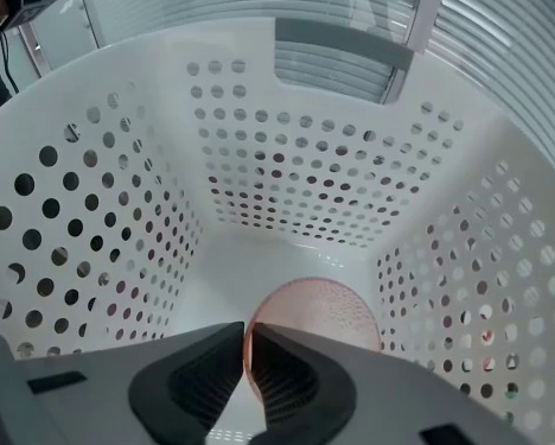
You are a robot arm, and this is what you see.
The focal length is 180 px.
Estimate how far point 395,114 lies from point 389,192 in the physical scene.
a: 0.713 m
b: 0.155 m
c: 0.072 m
d: 0.333 m
Answer:
c
How far is point 395,114 from me, looking through this camera?
a: 0.066 m
b: 0.103 m
c: 0.043 m
Answer:
b
Camera distance of point 247,165?
a: 0.249 m
b: 0.398 m
c: 0.156 m
Answer:
c
